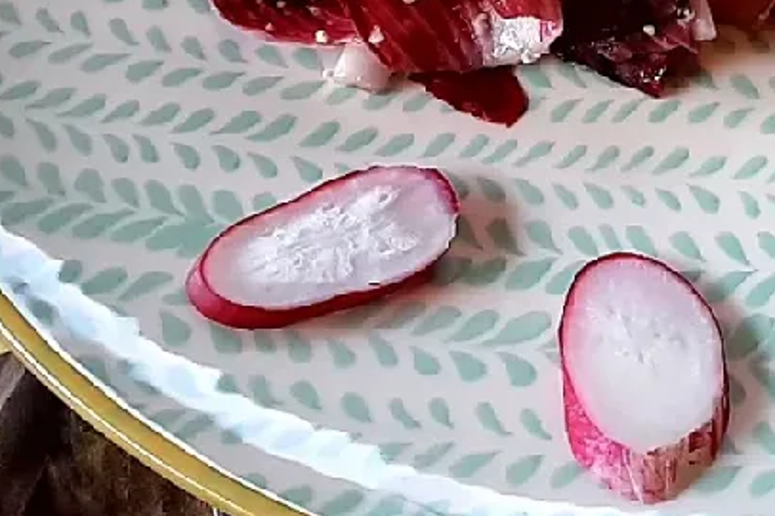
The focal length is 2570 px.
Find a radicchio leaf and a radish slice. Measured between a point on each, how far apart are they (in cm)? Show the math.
Radicchio leaf: at (460, 16), depth ~ 39.4 cm
Radish slice: at (327, 249), depth ~ 36.8 cm
Gap in the image plane ~ 3.6 cm
Depth gap = 39.4 - 36.8 = 2.6 cm
Straight-line distance = sqrt(gap in the image plane**2 + depth gap**2) = sqrt(3.6**2 + 2.6**2) = 4.4 cm
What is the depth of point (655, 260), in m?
0.371
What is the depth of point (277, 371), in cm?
35.7
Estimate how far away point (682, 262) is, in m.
0.375
